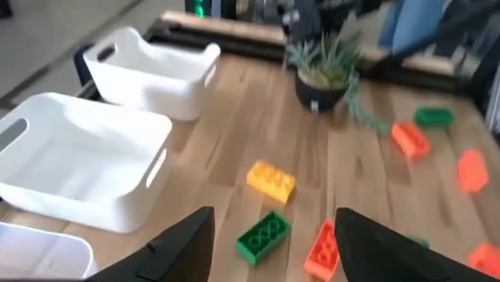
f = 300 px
1. How much jaw opening does the green block seen at [263, 236] require, in mm?
35mm
2. Width of the yellow block seen at [270, 180] please. (in mm)
40mm
3. How do the yellow block seen at [270, 180] and the red-orange block seen at [322, 250] compare, which is closer to the camera?
The red-orange block
4. distance from camera to the green block seen at [263, 236], in mm?
357mm
5. What is the real-world size of the yellow block seen at [270, 180] at its longest, in mm?
70mm
